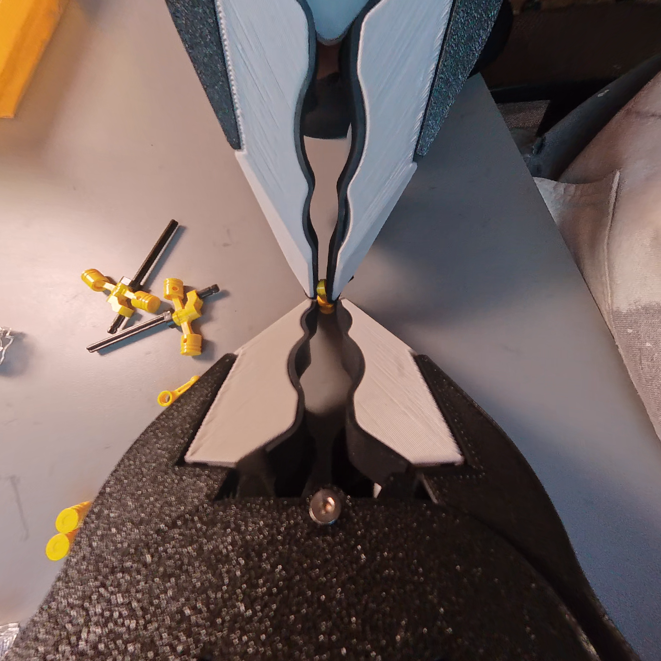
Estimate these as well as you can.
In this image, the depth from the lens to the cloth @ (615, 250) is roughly 12.9 cm.
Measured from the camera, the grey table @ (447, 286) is 15.5 cm away.
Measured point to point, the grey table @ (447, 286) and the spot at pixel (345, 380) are 7.7 cm apart.
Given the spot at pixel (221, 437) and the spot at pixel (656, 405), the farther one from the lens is the spot at pixel (656, 405).
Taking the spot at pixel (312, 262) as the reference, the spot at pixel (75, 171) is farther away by 6.9 cm.
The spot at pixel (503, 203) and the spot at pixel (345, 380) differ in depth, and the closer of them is the spot at pixel (345, 380).
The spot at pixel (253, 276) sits 16.1 cm from the camera.
